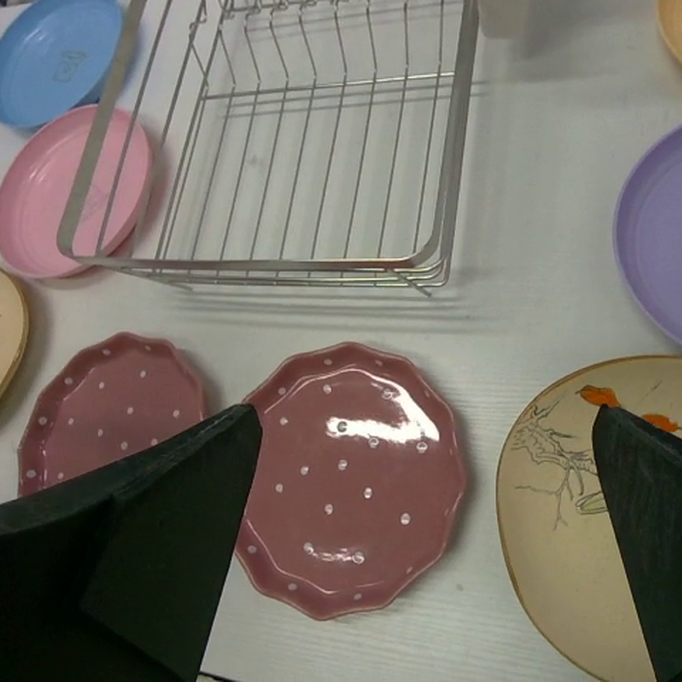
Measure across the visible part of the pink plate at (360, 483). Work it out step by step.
Physical size ≈ 19.0 cm
Opposite edges: (345, 613), (361, 345)
Apparent size = √((361 − 345)² + (613 − 345)²) = 268 px
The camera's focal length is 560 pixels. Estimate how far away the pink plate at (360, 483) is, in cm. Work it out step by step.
Distance = focal length × physical size ÷ apparent size = 560 × 19.0 ÷ 268 = 39.7 cm
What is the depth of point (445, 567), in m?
0.387
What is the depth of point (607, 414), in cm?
13.8
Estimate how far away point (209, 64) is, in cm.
57.6
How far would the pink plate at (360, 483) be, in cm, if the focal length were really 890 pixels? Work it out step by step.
Distance = focal length × physical size ÷ apparent size = 890 × 19.0 ÷ 268 = 63.1 cm
